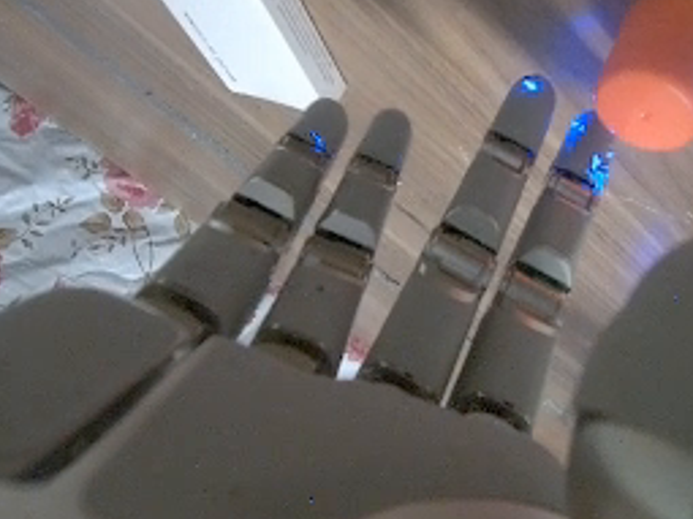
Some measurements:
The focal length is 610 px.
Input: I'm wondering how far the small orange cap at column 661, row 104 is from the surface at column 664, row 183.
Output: From the surface at column 664, row 183 to the small orange cap at column 661, row 104 it is 0.071 metres.
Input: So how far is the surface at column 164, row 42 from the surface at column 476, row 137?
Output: In the real scene, the surface at column 164, row 42 and the surface at column 476, row 137 are separated by 0.177 metres, point to point.
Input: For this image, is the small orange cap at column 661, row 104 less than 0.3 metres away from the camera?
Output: yep
